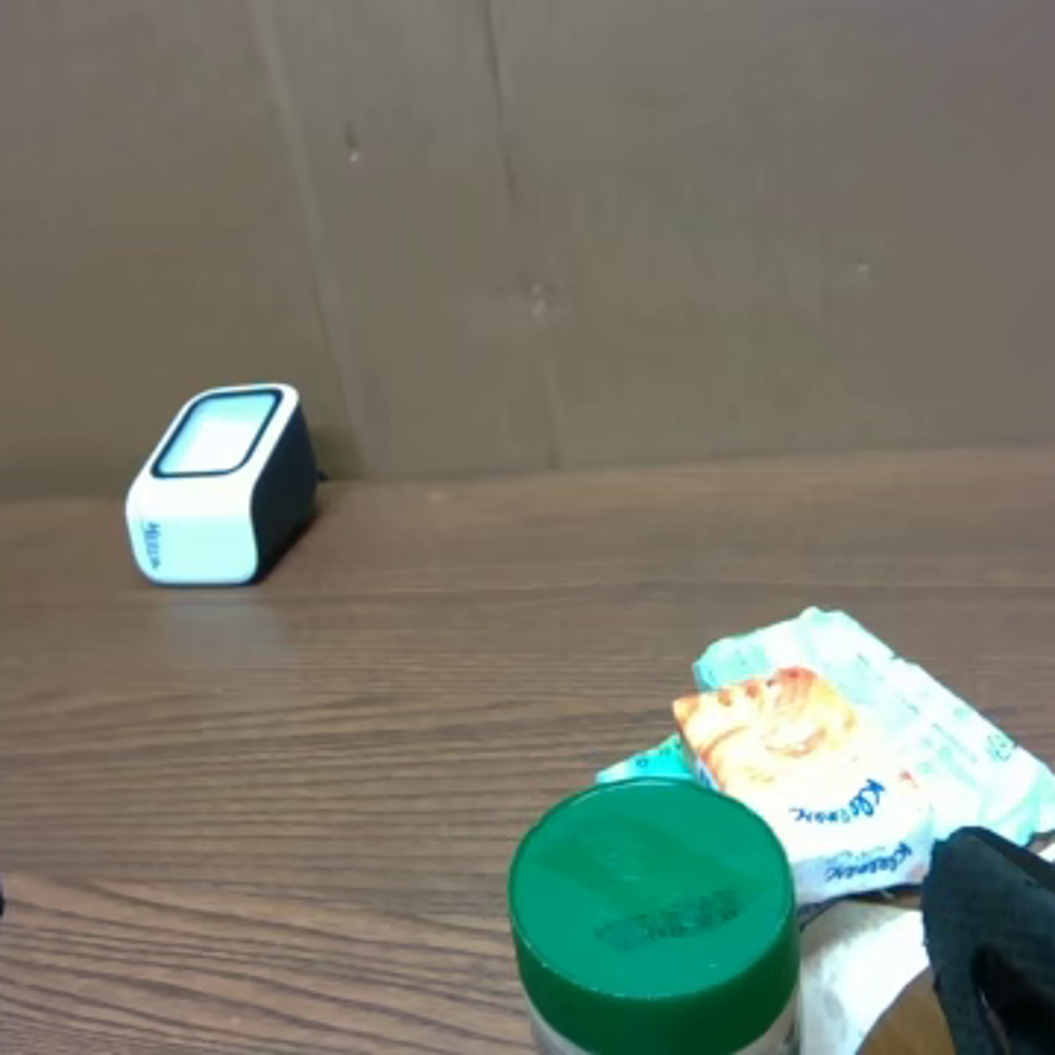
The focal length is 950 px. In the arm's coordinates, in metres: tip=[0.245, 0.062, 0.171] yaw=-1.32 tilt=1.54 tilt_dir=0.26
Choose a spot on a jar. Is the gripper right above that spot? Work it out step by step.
Jar: at (649, 868)
Where the gripper would land: below the picture
Gap right in the picture ~ 0.023 m
Gap up in the picture ~ 0.092 m
Picture right, in the arm's axes = (cos(yaw), sin(yaw)) = (cos(-1.32), sin(-1.32)) = (0.248, -0.969)
Picture up, in the arm's axes = (-sin(yaw), cos(yaw)) = (0.969, 0.248)
Move = gap right * picture right + gap up * picture up = 0.023 * (0.248, -0.969) + 0.092 * (0.969, 0.248) = (0.095, 0.001) m
Goal = tip + move = (0.245, 0.062) + (0.095, 0.001) = (0.340, 0.063) m
Distance to move = sqrt(0.095**2 + 0.001**2) = 0.095 m
Lined up (within 0.02 m)? 0.095 >= 0.02, so no
